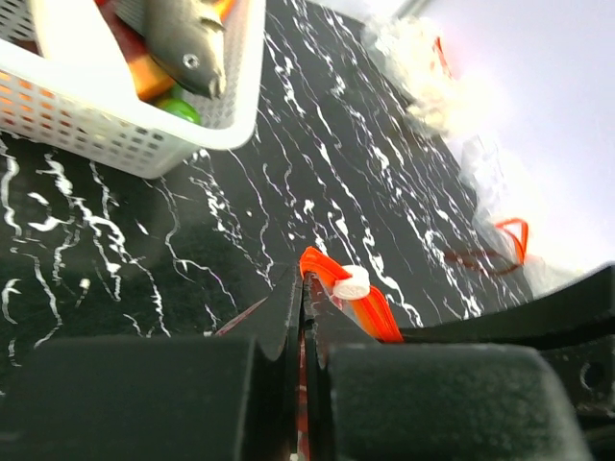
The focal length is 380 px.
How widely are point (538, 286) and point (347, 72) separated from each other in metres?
0.496

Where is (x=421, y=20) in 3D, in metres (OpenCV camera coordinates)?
(0.249, -0.472, 0.820)

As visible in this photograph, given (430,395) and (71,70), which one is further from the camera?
(71,70)

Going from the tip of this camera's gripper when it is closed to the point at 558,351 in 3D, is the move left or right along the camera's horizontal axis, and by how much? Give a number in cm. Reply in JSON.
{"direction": "right", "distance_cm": 8.6}

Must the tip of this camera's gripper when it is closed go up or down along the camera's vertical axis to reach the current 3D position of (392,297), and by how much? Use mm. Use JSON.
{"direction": "down", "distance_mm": 53}

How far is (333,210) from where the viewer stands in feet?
1.442

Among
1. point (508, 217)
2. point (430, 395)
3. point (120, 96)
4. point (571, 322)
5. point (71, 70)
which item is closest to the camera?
point (430, 395)

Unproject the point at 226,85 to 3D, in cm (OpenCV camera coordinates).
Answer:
(-6.5, -11.7, 29.5)

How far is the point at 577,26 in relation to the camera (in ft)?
2.075

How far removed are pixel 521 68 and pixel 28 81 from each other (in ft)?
2.572

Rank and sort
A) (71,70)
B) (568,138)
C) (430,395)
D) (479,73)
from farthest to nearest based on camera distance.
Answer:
(479,73)
(568,138)
(71,70)
(430,395)

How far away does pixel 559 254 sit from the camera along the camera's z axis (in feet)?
2.285

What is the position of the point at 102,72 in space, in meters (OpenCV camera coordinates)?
(-0.133, -0.104, 0.239)

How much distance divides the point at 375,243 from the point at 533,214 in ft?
1.221

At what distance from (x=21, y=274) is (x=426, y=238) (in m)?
0.462

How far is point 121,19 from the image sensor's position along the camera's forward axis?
30.0 cm

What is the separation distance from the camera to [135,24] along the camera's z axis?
0.971 feet

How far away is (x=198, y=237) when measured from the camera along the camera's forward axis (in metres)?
0.314

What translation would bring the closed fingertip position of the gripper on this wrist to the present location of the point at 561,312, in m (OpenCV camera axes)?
(0.093, 0.009, -0.016)

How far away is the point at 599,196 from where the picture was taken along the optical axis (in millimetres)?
643

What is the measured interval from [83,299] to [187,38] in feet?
0.638

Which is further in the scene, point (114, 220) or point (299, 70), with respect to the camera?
point (299, 70)

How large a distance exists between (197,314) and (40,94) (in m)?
0.171

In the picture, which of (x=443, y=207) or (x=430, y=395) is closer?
(x=430, y=395)

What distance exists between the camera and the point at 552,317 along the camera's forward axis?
13.6 centimetres

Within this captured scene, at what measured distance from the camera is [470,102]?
0.742 m

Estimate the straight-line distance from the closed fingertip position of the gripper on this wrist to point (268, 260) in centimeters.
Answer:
20.1
